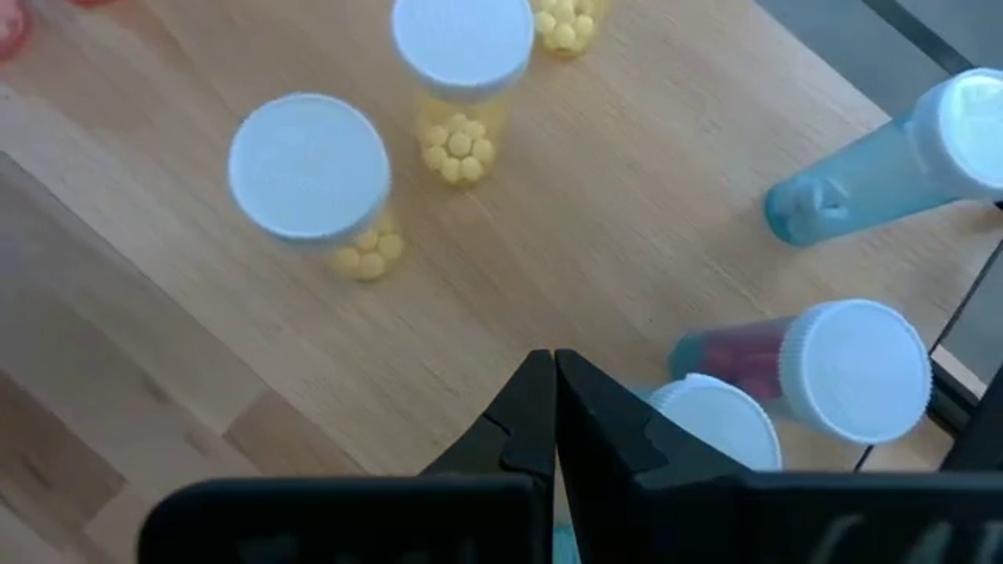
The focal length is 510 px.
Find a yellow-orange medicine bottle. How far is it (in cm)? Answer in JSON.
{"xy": [307, 173], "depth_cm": 8.5}
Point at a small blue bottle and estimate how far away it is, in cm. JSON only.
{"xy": [925, 163], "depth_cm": 10.5}
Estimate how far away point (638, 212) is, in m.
0.158
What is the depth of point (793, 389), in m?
0.092
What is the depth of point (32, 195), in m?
0.274
